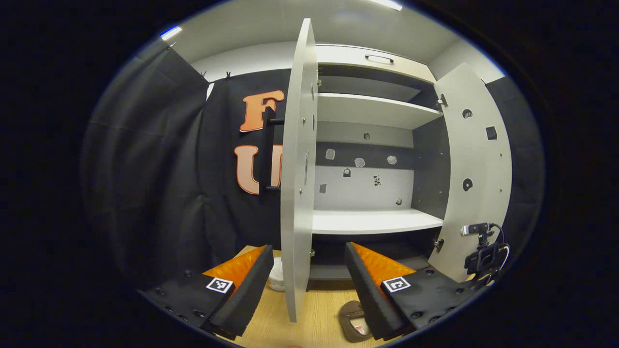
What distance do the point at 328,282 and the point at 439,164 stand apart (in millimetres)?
720

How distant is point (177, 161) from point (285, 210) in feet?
3.13

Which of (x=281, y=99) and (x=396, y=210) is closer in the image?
(x=396, y=210)

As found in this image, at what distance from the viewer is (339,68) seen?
1.505ft

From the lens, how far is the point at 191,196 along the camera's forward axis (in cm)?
78.6

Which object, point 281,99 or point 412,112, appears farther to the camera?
point 281,99

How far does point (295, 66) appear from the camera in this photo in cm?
16.5

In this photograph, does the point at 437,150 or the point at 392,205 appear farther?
the point at 392,205

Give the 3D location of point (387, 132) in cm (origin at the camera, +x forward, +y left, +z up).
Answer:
(72.9, -41.8, 26.8)

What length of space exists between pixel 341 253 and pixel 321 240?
13.6 cm

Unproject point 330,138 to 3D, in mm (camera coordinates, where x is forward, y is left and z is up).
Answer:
(741, -105, 215)

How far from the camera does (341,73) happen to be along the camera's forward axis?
0.50 m

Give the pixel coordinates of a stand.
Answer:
[481,246]

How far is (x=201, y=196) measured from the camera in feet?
2.79

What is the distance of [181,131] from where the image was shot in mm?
692

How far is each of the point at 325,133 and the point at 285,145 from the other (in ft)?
2.04

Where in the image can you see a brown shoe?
[355,321]

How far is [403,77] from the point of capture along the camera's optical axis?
0.43 metres

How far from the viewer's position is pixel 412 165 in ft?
2.36
